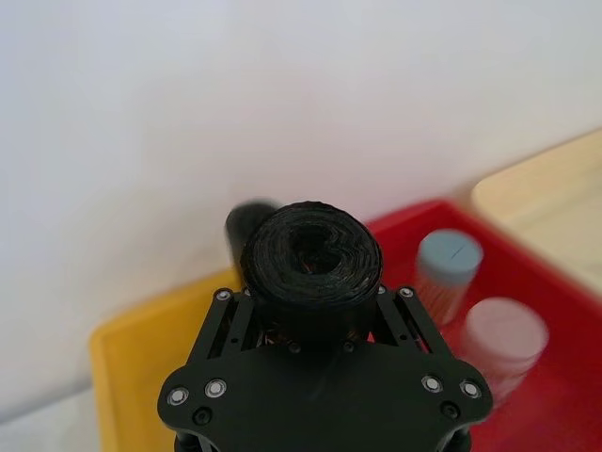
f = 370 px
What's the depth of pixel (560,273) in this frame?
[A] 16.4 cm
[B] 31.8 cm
B
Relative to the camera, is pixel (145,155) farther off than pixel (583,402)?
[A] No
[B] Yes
A
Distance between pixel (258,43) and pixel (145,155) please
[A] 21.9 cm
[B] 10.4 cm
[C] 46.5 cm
B
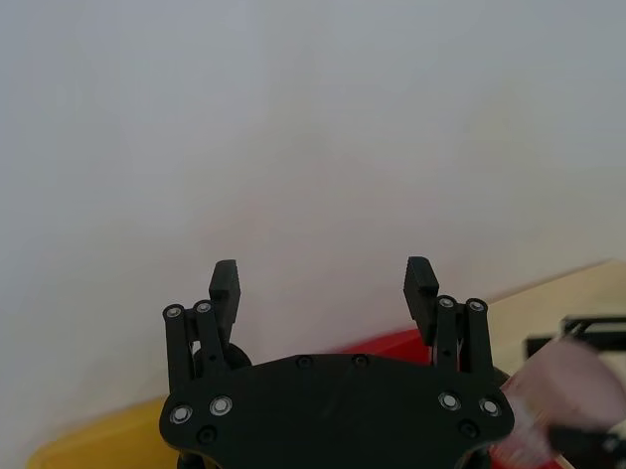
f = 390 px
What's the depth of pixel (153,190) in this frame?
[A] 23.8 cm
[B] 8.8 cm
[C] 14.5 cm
A
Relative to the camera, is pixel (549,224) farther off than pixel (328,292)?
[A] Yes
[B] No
A
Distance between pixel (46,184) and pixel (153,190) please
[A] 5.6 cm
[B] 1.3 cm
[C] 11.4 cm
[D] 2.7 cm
A
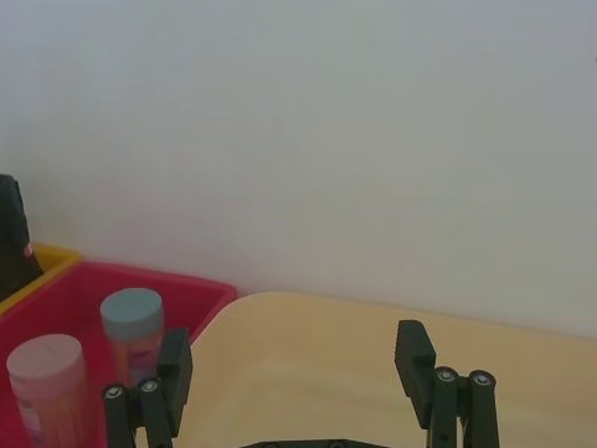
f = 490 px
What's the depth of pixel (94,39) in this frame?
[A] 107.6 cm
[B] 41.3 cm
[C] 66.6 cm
B
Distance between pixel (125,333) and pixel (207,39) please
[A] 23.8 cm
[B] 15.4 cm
A
